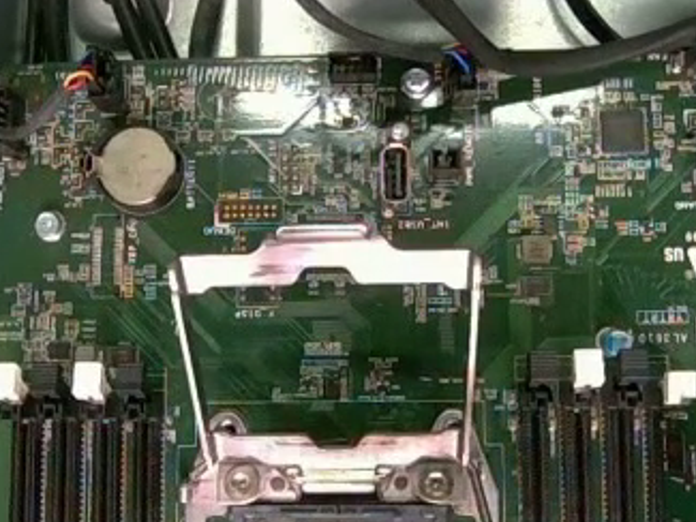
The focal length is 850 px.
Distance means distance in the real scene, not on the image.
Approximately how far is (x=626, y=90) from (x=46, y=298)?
0.157 meters

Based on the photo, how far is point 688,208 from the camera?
21.2cm

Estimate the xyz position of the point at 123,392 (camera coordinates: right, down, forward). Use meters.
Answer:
(-0.051, 0.030, 0.193)

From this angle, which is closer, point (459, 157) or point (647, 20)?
point (459, 157)

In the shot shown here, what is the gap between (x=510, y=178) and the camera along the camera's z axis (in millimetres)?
215

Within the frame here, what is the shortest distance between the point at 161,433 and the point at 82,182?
0.067 meters

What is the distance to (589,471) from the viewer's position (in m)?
0.199

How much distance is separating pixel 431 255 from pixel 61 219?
10.5 cm

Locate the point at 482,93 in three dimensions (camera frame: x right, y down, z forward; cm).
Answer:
(3.4, -4.3, 21.9)

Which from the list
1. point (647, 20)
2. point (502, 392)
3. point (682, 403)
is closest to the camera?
point (682, 403)

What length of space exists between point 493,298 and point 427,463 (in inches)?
1.72

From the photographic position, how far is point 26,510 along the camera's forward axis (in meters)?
0.205

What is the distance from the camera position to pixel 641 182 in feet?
0.700

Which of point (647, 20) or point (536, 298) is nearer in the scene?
point (536, 298)

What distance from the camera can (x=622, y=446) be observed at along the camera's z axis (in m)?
0.199

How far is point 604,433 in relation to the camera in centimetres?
20.0

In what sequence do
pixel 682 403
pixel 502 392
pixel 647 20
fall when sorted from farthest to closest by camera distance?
pixel 647 20 → pixel 502 392 → pixel 682 403

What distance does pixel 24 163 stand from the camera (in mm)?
221

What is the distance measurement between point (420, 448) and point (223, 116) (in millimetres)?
98

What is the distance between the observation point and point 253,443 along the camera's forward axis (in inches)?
7.70

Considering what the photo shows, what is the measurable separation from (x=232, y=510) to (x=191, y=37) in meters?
0.128

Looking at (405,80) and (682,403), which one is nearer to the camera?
(682,403)

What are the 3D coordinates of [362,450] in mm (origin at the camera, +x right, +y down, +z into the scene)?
(4, 44, 196)
